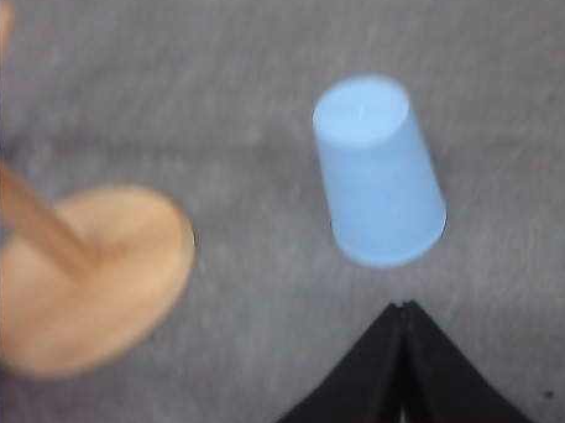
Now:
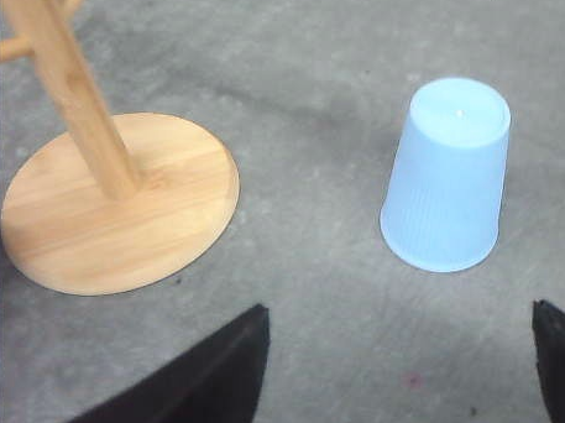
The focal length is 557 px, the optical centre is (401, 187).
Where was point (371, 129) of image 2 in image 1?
[308, 149]
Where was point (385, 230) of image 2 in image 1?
[338, 239]
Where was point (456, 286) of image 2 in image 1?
[416, 272]
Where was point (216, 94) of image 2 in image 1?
[156, 158]
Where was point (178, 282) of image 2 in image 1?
[152, 339]
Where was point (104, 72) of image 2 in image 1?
[48, 168]
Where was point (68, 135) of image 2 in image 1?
[23, 235]
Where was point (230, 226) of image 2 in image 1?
[192, 278]
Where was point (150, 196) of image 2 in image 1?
[109, 270]
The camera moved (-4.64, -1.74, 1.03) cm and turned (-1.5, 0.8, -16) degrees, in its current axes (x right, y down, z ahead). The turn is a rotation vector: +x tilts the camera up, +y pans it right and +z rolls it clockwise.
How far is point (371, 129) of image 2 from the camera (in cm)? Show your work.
Match in image 1: (308, 149)
Lens distortion: small
Without the rotation = (308, 149) rotated by (1.5, -0.8, 16) degrees = (316, 109)
Parallax in x = 316 - 371 = -55 px
Pixels from centre = 316 - 401 = -85 px
Depth = (focal length * move right - pixels from centre * move ahead) / parallax = (557 * (-4.64) - (-85) * 1.03) / (-55) = (-2584.48 - (-87.55)) / (-55) = -2496.93 / (-55) = 45.4 cm
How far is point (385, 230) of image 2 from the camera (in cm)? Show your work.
Match in image 1: (338, 239)
Lens distortion: small
Without the rotation = (338, 239) rotated by (1.5, -0.8, 16) degrees = (320, 204)
Parallax in x = 320 - 385 = -65 px
Pixels from centre = 320 - 401 = -81 px
Depth = (focal length * move right - pixels from centre * move ahead) / parallax = (557 * (-4.64) - (-81) * 1.03) / (-65) = (-2584.48 - (-83.43)) / (-65) = -2501.05 / (-65) = 38.5 cm
